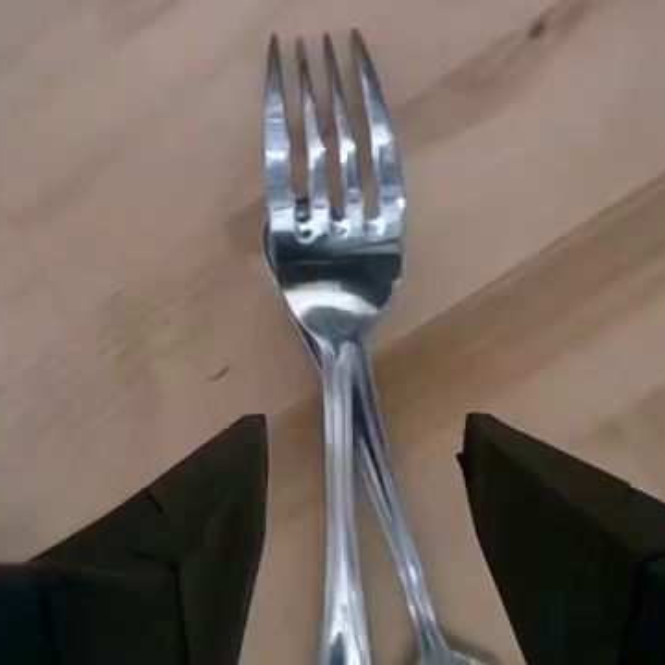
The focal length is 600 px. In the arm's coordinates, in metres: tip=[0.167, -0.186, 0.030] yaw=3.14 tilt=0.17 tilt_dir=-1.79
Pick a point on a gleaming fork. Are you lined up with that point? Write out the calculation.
Gleaming fork: pixel (337, 281)
Spot straight below the gripper: (346, 394)
Offset right in the picture ≈ -0.002 m
Offset up in the picture ≈ 0.027 m
Picture right, in the arm's axes = (cos(yaw), sin(yaw)) = (cos(3.14), sin(3.14)) = (-1.000, 0.002)
Picture up, in the arm's axes = (-sin(yaw), cos(yaw)) = (-0.002, -1.000)
Move = offset right × picture right + offset up × picture up = -0.002 × (-1.000, 0.002) + 0.027 × (-0.002, -1.000) = (0.002, -0.027) m
Target = tip + move = (0.167, -0.186) + (0.002, -0.027) = (0.169, -0.213) m
Length of the move = √(0.002² + (-0.027)²) = 0.027 m
Lined up (within 0.02 m)? 0.027 ≥ 0.02, so no
